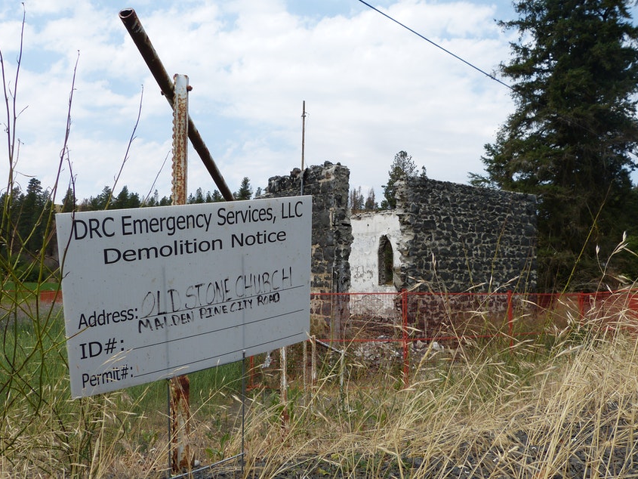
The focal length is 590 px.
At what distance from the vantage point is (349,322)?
8.38 meters

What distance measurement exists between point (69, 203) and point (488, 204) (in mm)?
11300

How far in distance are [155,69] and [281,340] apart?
1.49 meters

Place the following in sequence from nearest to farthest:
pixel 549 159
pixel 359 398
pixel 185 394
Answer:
pixel 185 394 < pixel 359 398 < pixel 549 159

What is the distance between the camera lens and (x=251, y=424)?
2896mm

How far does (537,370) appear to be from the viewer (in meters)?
3.96

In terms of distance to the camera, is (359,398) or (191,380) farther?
(191,380)

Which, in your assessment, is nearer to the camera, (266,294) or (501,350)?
(266,294)

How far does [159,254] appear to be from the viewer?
2.52 m

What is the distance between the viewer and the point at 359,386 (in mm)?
3672

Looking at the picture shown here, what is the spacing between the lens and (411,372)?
389cm

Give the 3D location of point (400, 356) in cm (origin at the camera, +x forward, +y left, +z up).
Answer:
(861, -120, -173)

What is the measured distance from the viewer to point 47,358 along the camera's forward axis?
4.20 metres

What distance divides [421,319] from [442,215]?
2.22 m

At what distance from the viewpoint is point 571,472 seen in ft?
8.03

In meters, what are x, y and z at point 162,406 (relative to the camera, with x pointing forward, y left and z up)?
(4.38, 1.17, -1.24)

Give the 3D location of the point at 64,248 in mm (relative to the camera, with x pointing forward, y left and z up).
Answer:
(2282, 985, -37)

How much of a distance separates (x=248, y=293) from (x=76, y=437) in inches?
39.5

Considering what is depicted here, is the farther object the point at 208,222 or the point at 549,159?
the point at 549,159

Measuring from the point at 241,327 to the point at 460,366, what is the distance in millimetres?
2068

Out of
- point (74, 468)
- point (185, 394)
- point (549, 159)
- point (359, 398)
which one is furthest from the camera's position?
point (549, 159)

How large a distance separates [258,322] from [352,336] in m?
4.81

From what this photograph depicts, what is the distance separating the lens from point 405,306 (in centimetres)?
771
